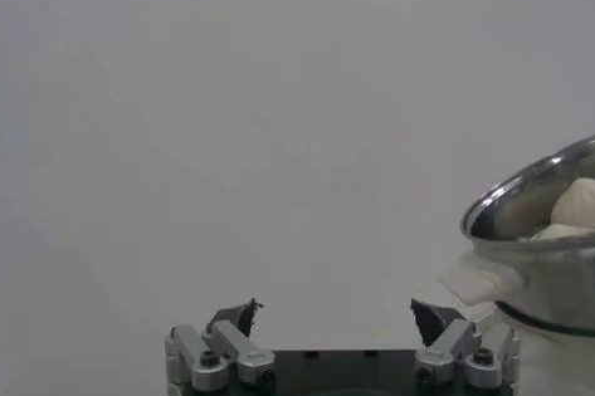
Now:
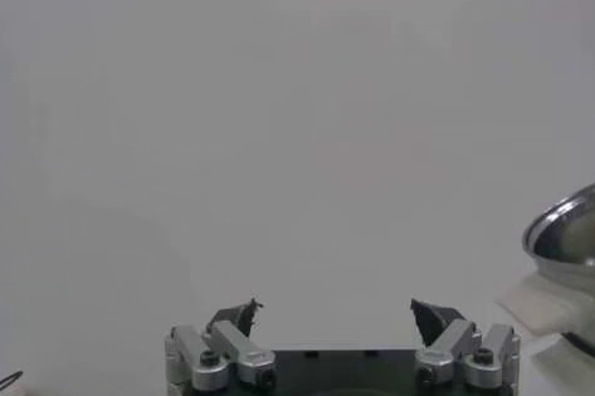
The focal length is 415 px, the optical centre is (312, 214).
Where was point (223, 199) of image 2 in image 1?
[186, 198]
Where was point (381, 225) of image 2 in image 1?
[340, 216]
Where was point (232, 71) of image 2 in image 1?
[188, 73]
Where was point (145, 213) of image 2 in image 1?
[109, 216]
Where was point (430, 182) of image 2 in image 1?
[383, 174]
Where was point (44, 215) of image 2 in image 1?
[5, 224]
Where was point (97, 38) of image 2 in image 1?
[49, 44]
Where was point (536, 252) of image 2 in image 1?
[472, 233]
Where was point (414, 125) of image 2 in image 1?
[365, 120]
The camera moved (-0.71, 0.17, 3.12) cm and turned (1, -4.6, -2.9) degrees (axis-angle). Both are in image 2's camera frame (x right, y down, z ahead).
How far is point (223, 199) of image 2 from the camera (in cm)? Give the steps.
Match in image 1: (186, 198)
Lens distortion: small
Without the rotation = (186, 198) rotated by (-1, 4.6, 2.9) degrees = (222, 200)
Disparity in x = 222 - 223 = -1 px, too small to triangulate
Estimated depth: about 59.9 cm
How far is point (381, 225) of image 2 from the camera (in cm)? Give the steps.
Match in image 1: (340, 216)
Lens distortion: small
Without the rotation = (340, 216) rotated by (-1, 4.6, 2.9) degrees = (373, 226)
Disparity in x = 373 - 381 = -8 px, too small to triangulate
Estimated depth: about 59.7 cm
